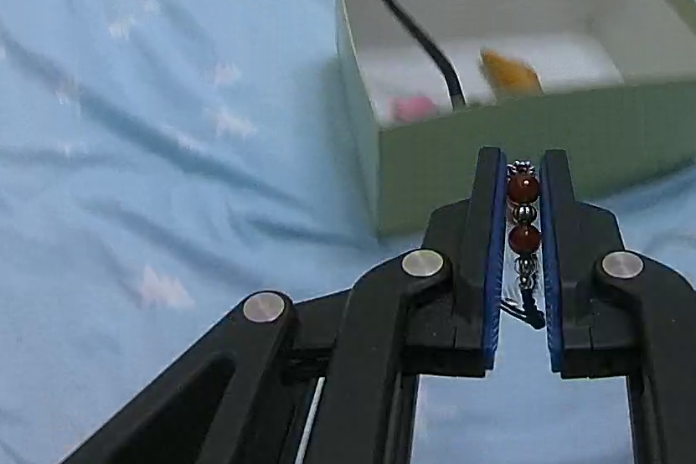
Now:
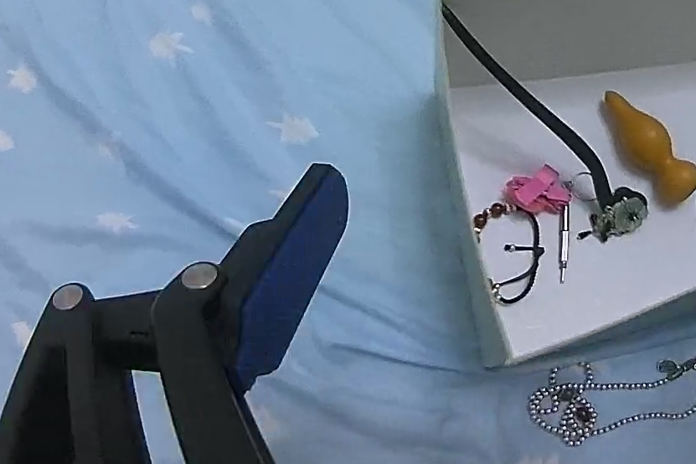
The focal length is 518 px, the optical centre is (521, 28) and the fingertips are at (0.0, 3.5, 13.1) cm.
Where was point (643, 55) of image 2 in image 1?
[509, 24]
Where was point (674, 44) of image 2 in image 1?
[531, 10]
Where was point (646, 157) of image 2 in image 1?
[517, 92]
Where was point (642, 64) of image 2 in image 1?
[510, 33]
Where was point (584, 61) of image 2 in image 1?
[459, 24]
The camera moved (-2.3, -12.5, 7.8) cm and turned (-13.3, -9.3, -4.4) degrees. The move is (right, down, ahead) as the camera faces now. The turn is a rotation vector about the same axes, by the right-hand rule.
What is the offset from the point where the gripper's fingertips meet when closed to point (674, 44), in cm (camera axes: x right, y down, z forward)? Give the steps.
Same point in image 1: (531, 10)
Lens distortion: small
Corrected for the turn = (531, 10) rotated by (13.3, 9.3, 4.4) degrees = (625, -111)
Disparity in y = -111 - 44 = -155 px
Pixels from centre = -111 - 28 = -139 px
Depth = (focal length · move down - pixels from centre · move ahead) / disparity = (518 · (-12.5) - (-139) · 7.8) / (-155) = (-6475 - (-1084.2)) / (-155) = -5390.8 / (-155) = 34.8 cm
Right of the camera ≈ 10.6 cm
Down from the camera ≈ 1.1 cm
Offset = (right, down, depth) - fingertips = (10.6, 1.1, 34.8) - (0.0, 3.5, 13.1) = (10.6, -2.4, 21.7) cm
Would closing now pinch that exact spot? no
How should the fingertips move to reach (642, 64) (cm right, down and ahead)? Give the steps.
Same point in image 1: (510, 33)
Lens distortion: small
Corrected for the turn = (510, 33) rotated by (13.3, 9.3, 4.4) degrees = (600, -87)
Disparity in y = -87 - 64 = -151 px
Pixels from centre = -87 - 28 = -115 px
Depth = (focal length · move down - pixels from centre · move ahead) / disparity = (518 · (-12.5) - (-115) · 7.8) / (-151) = (-6475 - (-897)) / (-151) = -5578 / (-151) = 36.9 cm
Right of the camera ≈ 8.9 cm
Down from the camera ≈ 2.7 cm
Offset = (right, down, depth) - fingertips = (8.9, 2.7, 36.9) - (0.0, 3.5, 13.1) = (8.9, -0.8, 23.8) cm
Would closing now pinch that exact spot? no
